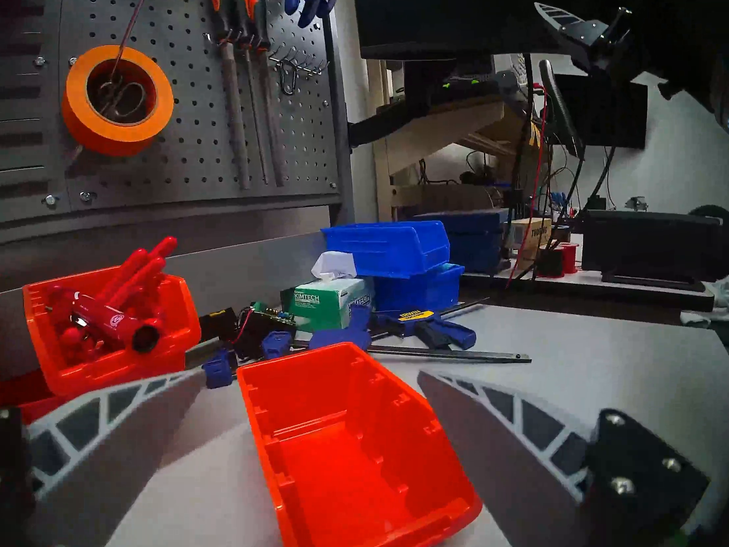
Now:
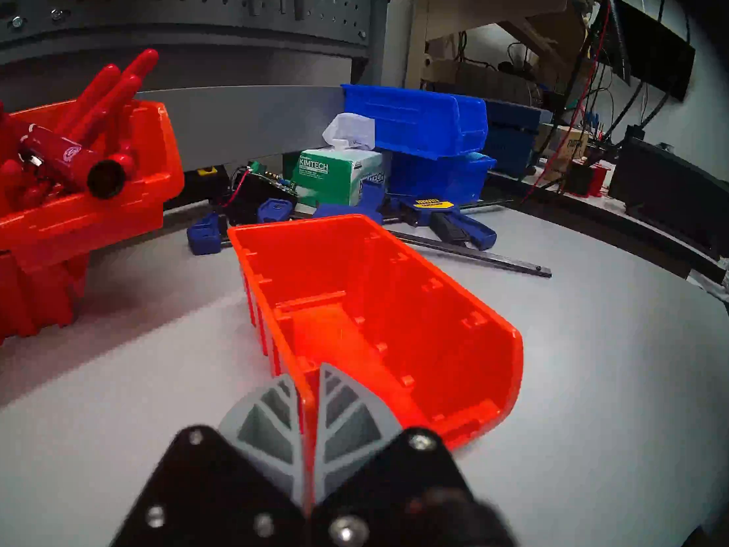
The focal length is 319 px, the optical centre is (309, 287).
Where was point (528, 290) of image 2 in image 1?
[512, 377]
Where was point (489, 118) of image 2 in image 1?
[451, 232]
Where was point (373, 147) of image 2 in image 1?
[355, 275]
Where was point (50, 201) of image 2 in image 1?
[100, 357]
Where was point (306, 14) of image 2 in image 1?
[285, 179]
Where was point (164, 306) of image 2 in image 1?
[185, 437]
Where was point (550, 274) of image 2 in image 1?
[529, 359]
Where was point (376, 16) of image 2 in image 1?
[342, 168]
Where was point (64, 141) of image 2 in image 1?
[108, 309]
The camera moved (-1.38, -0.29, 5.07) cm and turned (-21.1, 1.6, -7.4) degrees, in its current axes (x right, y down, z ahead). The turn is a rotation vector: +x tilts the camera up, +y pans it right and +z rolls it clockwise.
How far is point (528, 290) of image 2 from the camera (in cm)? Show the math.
Same point in image 1: (512, 377)
Lens distortion: too large to triangulate
Depth by eye ≈ 29.7 cm
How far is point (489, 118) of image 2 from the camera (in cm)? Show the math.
Same point in image 1: (451, 232)
Lens distortion: too large to triangulate
Depth by eye ≈ 60.9 cm
